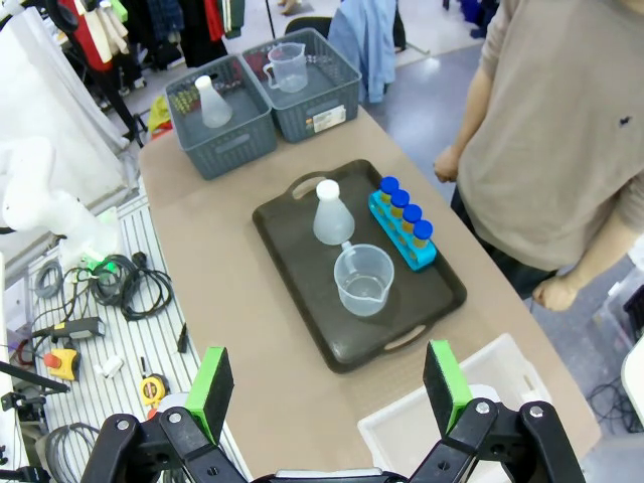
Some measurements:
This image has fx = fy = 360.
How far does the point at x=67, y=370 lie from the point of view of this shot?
Maybe 75.1 cm.
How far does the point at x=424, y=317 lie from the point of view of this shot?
Maybe 64.5 cm.
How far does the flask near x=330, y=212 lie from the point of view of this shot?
Maybe 66.0 cm.
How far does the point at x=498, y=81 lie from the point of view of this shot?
Maybe 58.3 cm.
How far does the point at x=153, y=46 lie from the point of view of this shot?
Maybe 157.9 cm.
